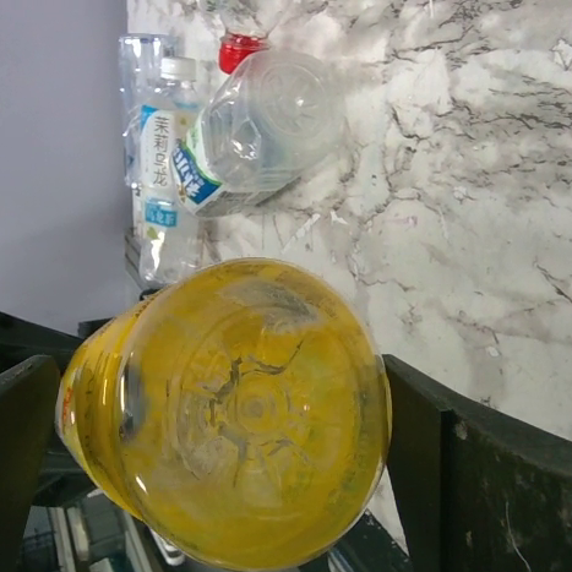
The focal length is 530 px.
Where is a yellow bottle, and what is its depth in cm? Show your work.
Pixel: (224, 401)
Edge pixels: (146, 300), (336, 538)
Apparent size = √((336 − 146)² + (538 − 300)²) = 305 px
Physical size ≈ 7.0 cm
Depth = focal length × physical size / apparent size = 530 × 7.0 / 305 = 12.2 cm
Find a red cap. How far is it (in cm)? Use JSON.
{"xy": [232, 48], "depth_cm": 33.7}
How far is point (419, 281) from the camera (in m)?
0.277
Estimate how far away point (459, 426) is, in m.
0.092
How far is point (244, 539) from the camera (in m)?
0.115
